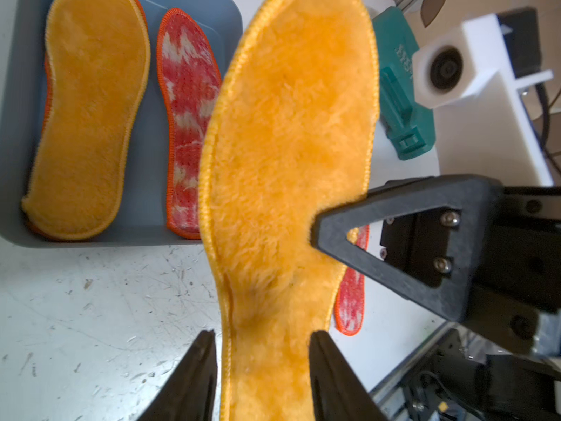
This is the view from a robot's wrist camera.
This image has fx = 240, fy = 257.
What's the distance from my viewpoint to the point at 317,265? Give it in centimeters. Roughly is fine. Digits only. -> 12
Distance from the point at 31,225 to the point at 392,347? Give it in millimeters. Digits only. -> 467
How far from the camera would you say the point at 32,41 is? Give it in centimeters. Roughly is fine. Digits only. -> 18
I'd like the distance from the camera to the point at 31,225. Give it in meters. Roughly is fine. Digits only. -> 0.17
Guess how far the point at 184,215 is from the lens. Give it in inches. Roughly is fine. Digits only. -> 9
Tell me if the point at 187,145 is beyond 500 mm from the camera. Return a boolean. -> False
